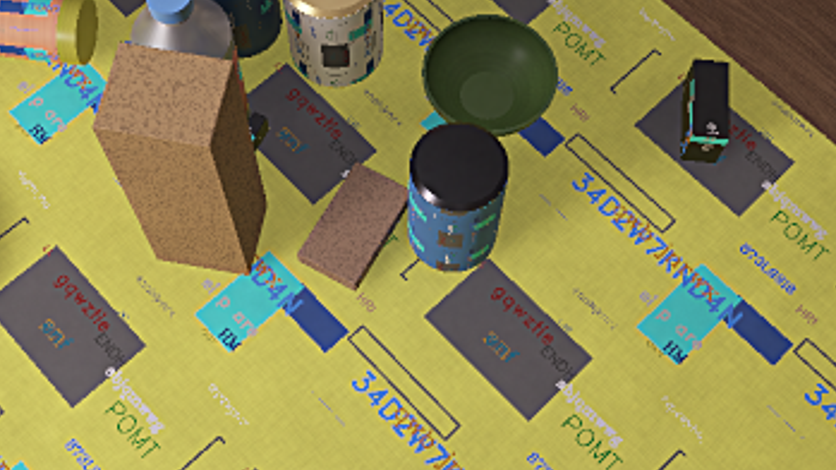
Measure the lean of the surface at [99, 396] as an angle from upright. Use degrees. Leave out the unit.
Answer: 90
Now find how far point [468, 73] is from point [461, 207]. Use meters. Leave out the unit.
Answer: 0.202
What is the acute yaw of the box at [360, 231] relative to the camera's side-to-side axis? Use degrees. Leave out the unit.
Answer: 61
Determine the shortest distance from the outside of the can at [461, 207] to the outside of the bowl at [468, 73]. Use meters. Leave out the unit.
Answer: 0.034
